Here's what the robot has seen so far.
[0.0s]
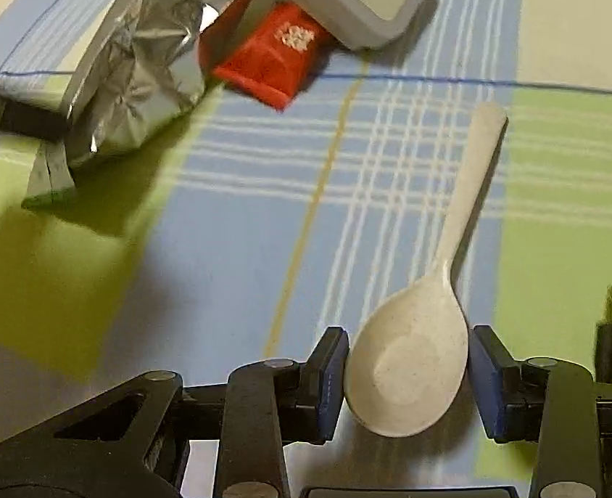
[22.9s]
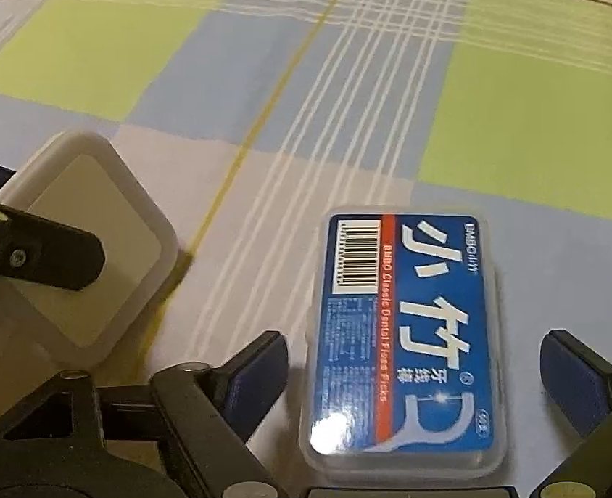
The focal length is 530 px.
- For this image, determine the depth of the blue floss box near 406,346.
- About 0.129 m
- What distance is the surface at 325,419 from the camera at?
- About 0.123 m
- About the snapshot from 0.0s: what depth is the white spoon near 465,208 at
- About 0.197 m
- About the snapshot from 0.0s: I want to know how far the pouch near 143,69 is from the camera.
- About 0.227 m
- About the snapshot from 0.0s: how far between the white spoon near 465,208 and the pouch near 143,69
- About 0.152 m
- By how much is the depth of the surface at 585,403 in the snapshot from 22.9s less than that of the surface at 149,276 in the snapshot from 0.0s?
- 0.115 m
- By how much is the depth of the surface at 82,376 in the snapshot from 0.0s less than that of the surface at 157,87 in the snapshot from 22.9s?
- 0.061 m
